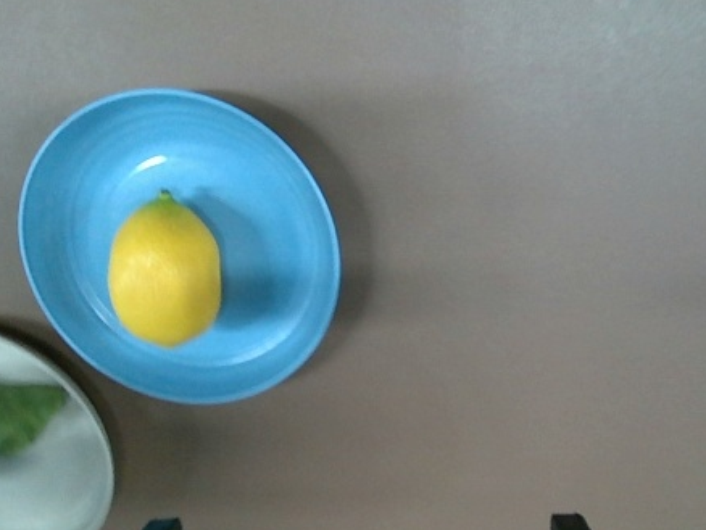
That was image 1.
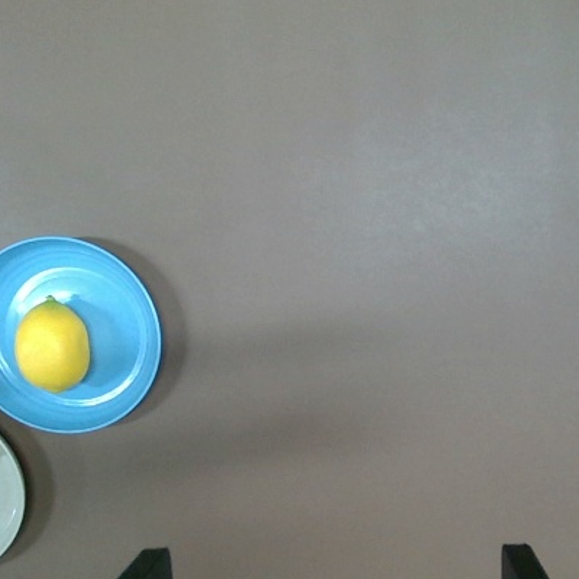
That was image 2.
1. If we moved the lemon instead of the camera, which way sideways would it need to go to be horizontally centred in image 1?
right
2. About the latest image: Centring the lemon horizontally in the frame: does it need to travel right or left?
right
